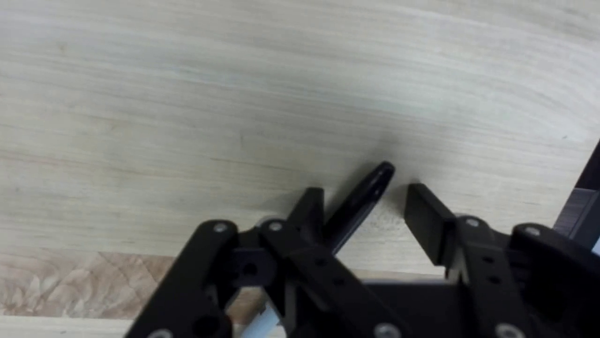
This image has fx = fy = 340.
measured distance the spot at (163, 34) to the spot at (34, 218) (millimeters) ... 99
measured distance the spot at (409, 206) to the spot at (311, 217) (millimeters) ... 54
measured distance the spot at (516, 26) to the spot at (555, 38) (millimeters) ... 20
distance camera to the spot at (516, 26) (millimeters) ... 142
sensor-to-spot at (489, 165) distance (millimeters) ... 168
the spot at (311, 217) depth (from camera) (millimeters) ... 141
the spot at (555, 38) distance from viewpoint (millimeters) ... 146
